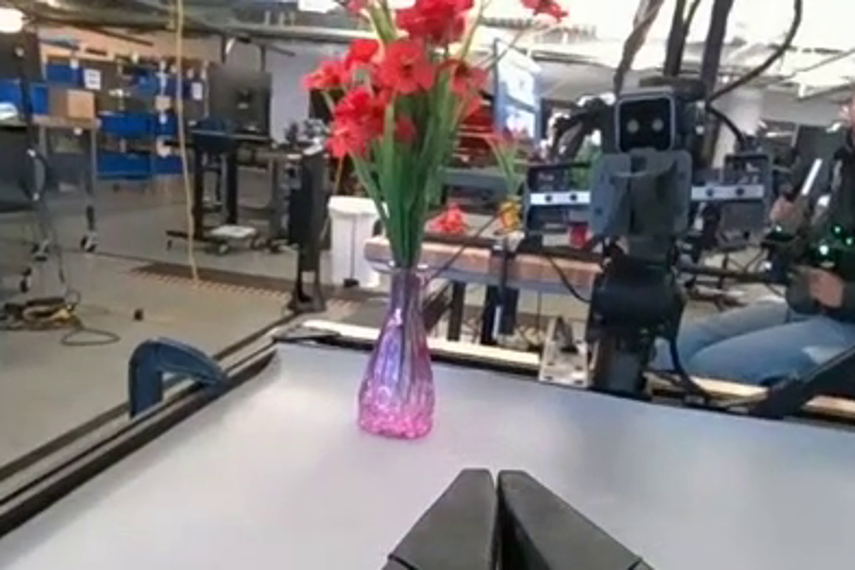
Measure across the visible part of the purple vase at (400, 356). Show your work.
Actual size ≈ 13.9 cm
Edges: (393, 435), (410, 268)
Size in the image = sqrt((410 - 393)^2 + (435 - 268)^2) = 168 px
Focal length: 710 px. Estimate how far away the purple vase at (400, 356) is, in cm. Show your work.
Distance = focal length * actual size / size in the image = 710 * 13.9 / 168 = 58.7 cm
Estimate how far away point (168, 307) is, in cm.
407.7
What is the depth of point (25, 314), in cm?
368.4
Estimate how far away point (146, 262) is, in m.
5.108
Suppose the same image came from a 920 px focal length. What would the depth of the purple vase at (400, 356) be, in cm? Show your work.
Distance = focal length * actual size / size in the image = 920 * 13.9 / 168 = 76.1 cm
